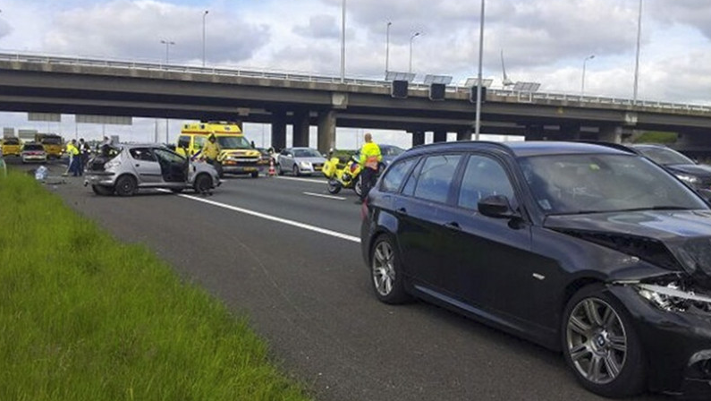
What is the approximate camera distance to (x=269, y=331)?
5.78 meters

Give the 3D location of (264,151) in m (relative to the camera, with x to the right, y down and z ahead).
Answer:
(-6.09, -3.25, 47.33)

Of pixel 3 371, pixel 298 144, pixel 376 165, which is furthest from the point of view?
pixel 298 144

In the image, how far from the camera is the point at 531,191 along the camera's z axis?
5226 mm

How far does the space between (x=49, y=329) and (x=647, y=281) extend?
3725 millimetres

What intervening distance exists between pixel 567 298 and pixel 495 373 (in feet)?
2.31

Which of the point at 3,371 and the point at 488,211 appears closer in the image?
the point at 3,371

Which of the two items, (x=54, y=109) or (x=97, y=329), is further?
(x=54, y=109)

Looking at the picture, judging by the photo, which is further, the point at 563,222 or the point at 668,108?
the point at 668,108

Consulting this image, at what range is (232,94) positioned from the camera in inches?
2079

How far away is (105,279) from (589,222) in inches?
165

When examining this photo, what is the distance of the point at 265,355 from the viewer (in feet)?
15.5

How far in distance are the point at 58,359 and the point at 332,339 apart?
2281mm

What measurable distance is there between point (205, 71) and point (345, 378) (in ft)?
162

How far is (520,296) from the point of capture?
4965mm

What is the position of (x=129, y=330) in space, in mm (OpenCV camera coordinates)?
(-1491, 857, 4649)

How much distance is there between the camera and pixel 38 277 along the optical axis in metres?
6.34

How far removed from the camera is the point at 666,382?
3984mm

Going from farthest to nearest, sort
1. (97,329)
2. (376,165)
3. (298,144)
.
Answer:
(298,144) → (376,165) → (97,329)

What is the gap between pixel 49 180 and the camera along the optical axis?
3034 centimetres

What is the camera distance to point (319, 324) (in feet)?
19.9

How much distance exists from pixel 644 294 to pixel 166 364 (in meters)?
2.73

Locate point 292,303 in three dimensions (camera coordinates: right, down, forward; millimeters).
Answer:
(-612, 996, 6821)
